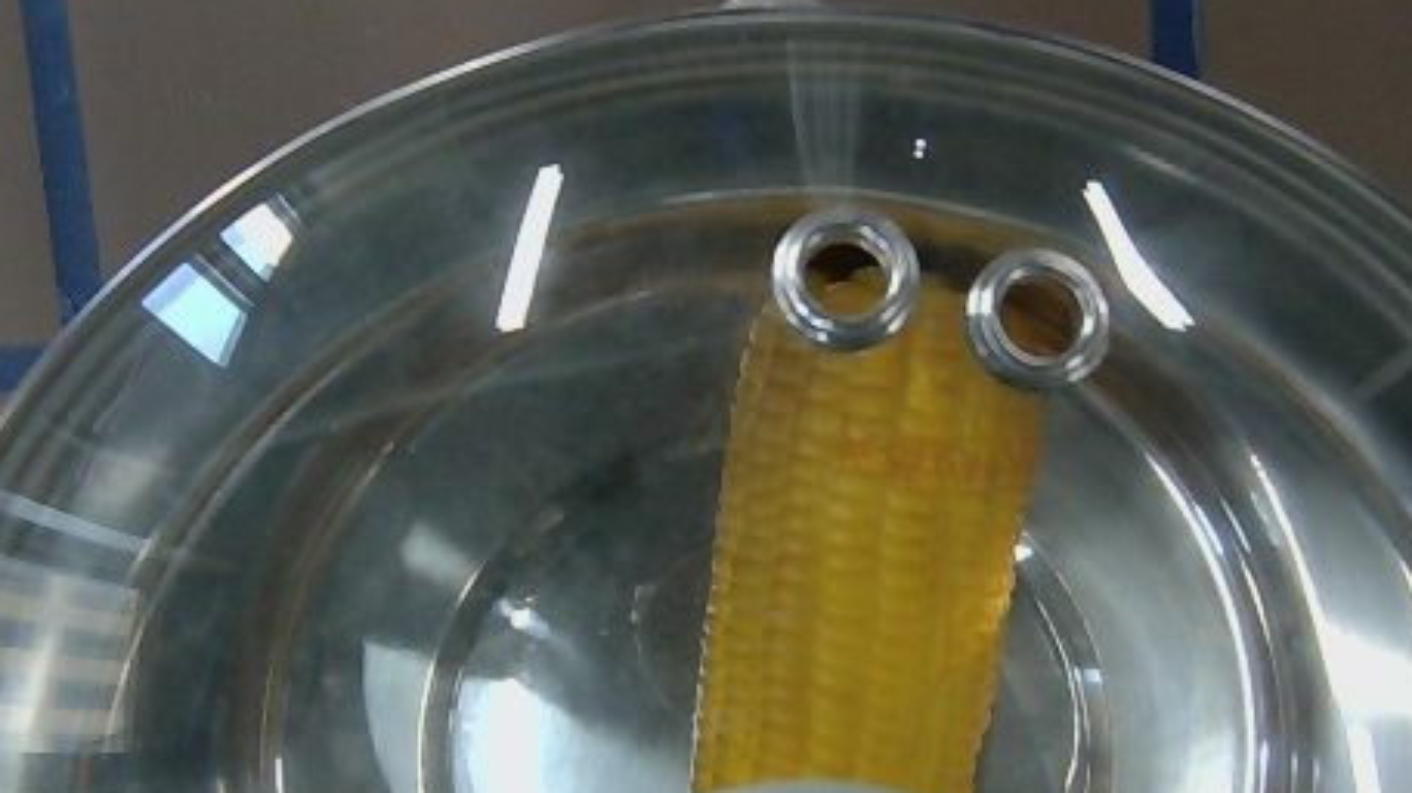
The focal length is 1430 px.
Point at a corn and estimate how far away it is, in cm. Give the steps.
Pixel: (884, 466)
Edge pixels: (720, 522), (1012, 559)
Size in pixels = √((1012 − 720)² + (559 − 522)²) = 294 px
Real size ≈ 4.8 cm
Depth = focal length × real size ÷ size in pixels = 1430 × 4.8 ÷ 294 = 23.3 cm
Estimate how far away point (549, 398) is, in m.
0.238
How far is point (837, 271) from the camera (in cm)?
20.5
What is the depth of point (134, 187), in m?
0.310
